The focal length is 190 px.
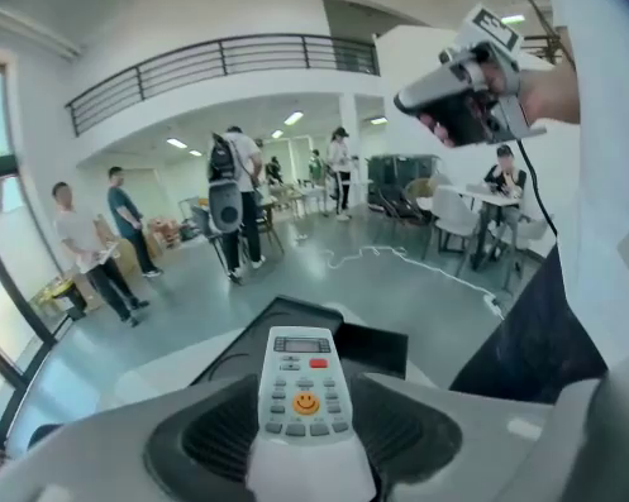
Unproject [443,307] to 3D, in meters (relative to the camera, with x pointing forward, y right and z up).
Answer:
(1.243, 0.969, -0.394)

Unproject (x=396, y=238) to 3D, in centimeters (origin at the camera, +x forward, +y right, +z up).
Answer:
(241.7, 106.6, 18.1)

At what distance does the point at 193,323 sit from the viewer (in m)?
1.41

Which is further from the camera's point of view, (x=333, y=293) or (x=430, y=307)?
(x=333, y=293)

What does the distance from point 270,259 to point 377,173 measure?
227.9 cm

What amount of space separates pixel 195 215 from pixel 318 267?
1.71 meters

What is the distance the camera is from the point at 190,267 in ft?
8.25

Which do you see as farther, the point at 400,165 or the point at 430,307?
the point at 400,165

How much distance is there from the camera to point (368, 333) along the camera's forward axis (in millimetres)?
284

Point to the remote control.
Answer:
(301, 387)

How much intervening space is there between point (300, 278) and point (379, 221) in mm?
1905

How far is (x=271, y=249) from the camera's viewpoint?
2586 mm

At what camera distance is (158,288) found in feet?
6.67

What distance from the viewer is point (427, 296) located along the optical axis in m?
1.38

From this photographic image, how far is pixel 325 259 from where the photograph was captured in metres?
2.12

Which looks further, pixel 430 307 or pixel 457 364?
pixel 430 307

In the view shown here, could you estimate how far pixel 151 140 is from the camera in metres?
3.04

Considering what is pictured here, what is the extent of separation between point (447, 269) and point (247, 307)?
1911mm
